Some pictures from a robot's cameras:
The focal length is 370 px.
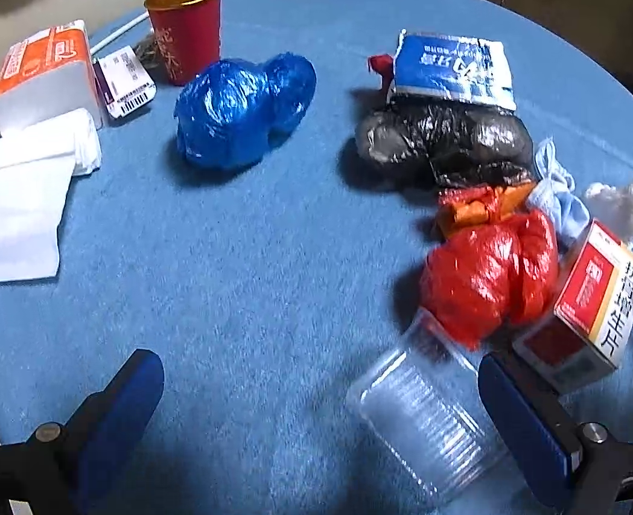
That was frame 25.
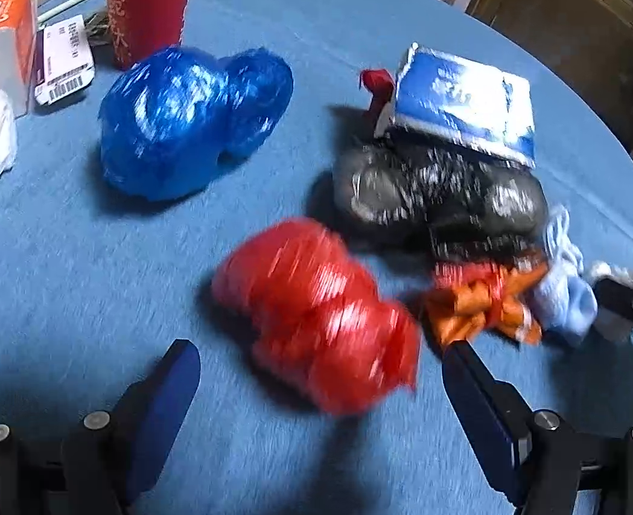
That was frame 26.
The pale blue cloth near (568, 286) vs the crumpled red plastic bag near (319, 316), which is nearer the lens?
The crumpled red plastic bag.

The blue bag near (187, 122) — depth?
Approx. 134mm.

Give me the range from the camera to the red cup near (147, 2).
Approx. 172mm.

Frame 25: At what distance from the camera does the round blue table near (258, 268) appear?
Approx. 195mm.

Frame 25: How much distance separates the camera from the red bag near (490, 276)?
Approx. 152mm.

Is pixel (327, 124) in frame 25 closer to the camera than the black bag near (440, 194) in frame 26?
No.

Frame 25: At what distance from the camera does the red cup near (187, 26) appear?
Approx. 238mm.

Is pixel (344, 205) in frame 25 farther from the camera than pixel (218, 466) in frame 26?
Yes.

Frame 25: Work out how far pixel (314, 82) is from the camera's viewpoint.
Approx. 230mm.

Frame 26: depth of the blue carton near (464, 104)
Approx. 175mm.

